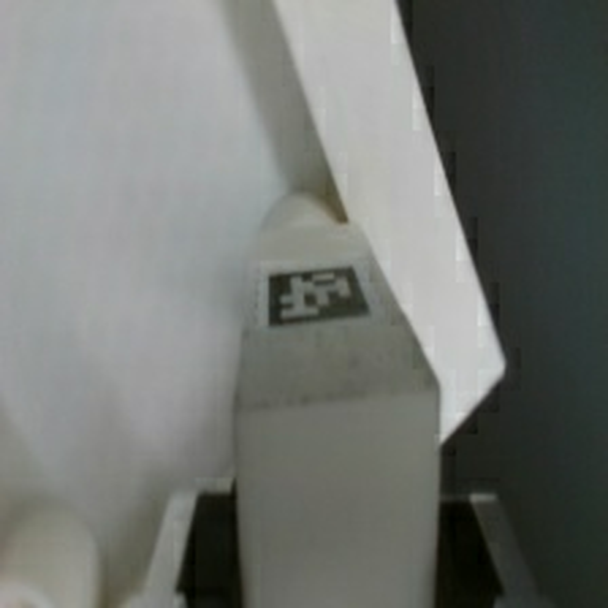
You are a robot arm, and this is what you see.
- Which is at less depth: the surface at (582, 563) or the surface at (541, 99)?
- That would be the surface at (541, 99).
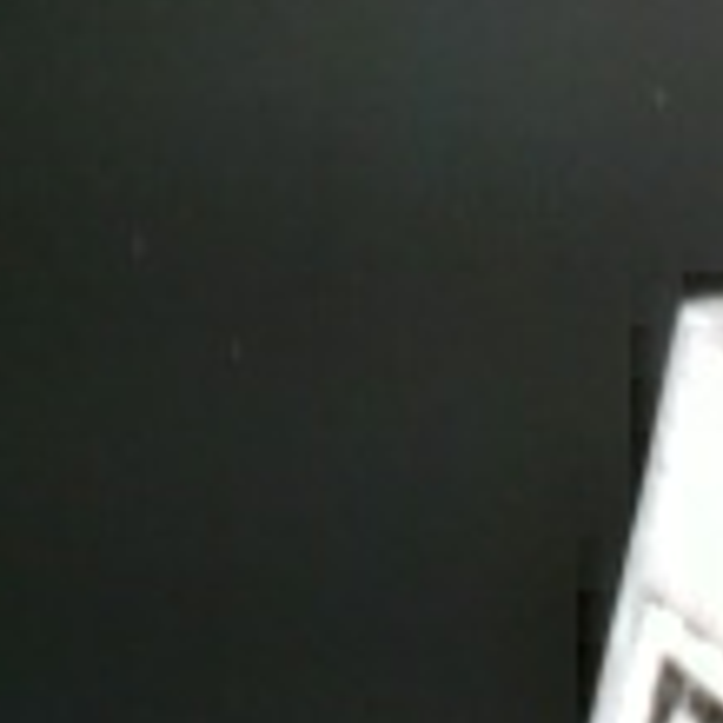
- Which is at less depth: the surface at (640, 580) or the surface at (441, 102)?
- That would be the surface at (640, 580).
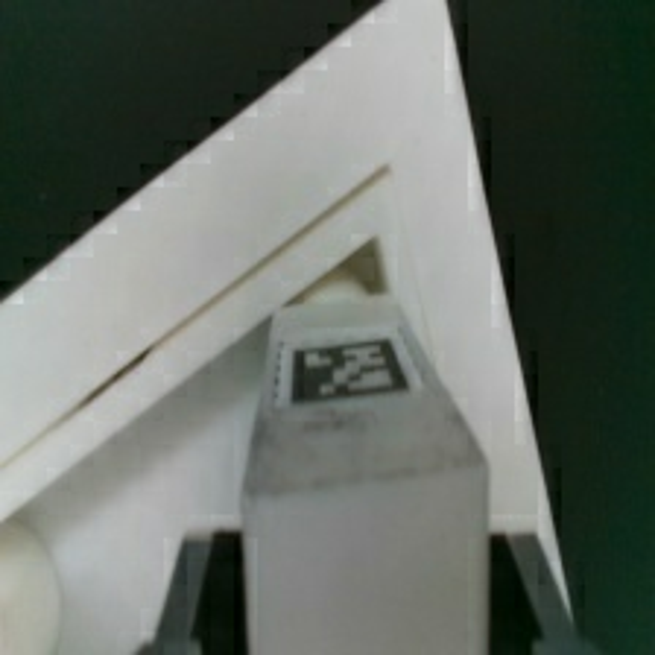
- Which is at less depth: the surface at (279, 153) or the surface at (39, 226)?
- That would be the surface at (279, 153).
